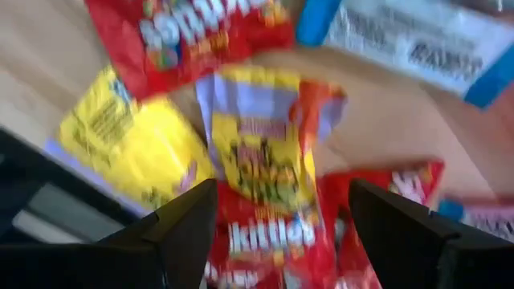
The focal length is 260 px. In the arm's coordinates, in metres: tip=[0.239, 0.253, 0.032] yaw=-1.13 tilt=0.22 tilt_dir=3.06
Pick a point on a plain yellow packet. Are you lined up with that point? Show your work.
Plain yellow packet: pixel (132, 148)
Going straight down, the gripper lands at: (287, 173)
Error right in the picture ≈ -0.079 m
Error up in the picture ≈ 0.001 m
Picture right, in the arm's axes = (cos(yaw), sin(yaw)) = (cos(-1.13), sin(-1.13)) = (0.427, -0.904)
Picture up, in the arm's axes = (-sin(yaw), cos(yaw)) = (0.904, 0.427)
Move = error right × picture right + error up × picture up = -0.079 × (0.427, -0.904) + 0.001 × (0.904, 0.427) = (-0.033, 0.072) m
Target = tip + move = (0.239, 0.253) + (-0.033, 0.072) = (0.206, 0.325) m
Distance to move = √((-0.033)² + 0.072²) = 0.079 m
Lined up (within 0.02 m)? 0.079 ≥ 0.02, so no
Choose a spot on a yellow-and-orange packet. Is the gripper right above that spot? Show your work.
Yellow-and-orange packet: pixel (261, 152)
Going straight down, the gripper lands at: (287, 173)
Error right in the picture ≈ -0.013 m
Error up in the picture ≈ 0.006 m
Picture right, in the arm's axes = (cos(yaw), sin(yaw)) = (cos(-1.13), sin(-1.13)) = (0.427, -0.904)
Picture up, in the arm's axes = (-sin(yaw), cos(yaw)) = (0.904, 0.427)
Move = error right × picture right + error up × picture up = -0.013 × (0.427, -0.904) + 0.006 × (0.904, 0.427) = (0.000, 0.014) m
Target = tip + move = (0.239, 0.253) + (0.000, 0.014) = (0.239, 0.267) m
Distance to move = √(0.000² + 0.014²) = 0.014 m
Lined up (within 0.02 m)? 0.014 < 0.02, so yes
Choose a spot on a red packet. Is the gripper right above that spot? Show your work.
Red packet: pixel (273, 241)
Going straight down, the gripper lands at: (287, 173)
Error right in the picture ≈ -0.006 m
Error up in the picture ≈ -0.052 m
Picture right, in the arm's axes = (cos(yaw), sin(yaw)) = (cos(-1.13), sin(-1.13)) = (0.427, -0.904)
Picture up, in the arm's axes = (-sin(yaw), cos(yaw)) = (0.904, 0.427)
Move = error right × picture right + error up × picture up = -0.006 × (0.427, -0.904) + (-0.052) × (0.904, 0.427) = (-0.050, -0.017) m
Target = tip + move = (0.239, 0.253) + (-0.050, -0.017) = (0.189, 0.236) m
Distance to move = √((-0.050)² + (-0.017)²) = 0.053 m
Lined up (within 0.02 m)? 0.053 ≥ 0.02, so no
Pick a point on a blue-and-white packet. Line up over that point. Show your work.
Blue-and-white packet: pixel (418, 36)
Going straight down, the gripper lands at: (287, 173)
Error right in the picture ≈ 0.047 m
Error up in the picture ≈ 0.055 m
Picture right, in the arm's axes = (cos(yaw), sin(yaw)) = (cos(-1.13), sin(-1.13)) = (0.427, -0.904)
Picture up, in the arm's axes = (-sin(yaw), cos(yaw)) = (0.904, 0.427)
Move = error right × picture right + error up × picture up = 0.047 × (0.427, -0.904) + 0.055 × (0.904, 0.427) = (0.070, -0.019) m
Target = tip + move = (0.239, 0.253) + (0.070, -0.019) = (0.309, 0.234) m
Distance to move = √(0.070² + (-0.019)²) = 0.073 m
Lined up to begin with (within 0.02 m)? 0.073 ≥ 0.02, so no
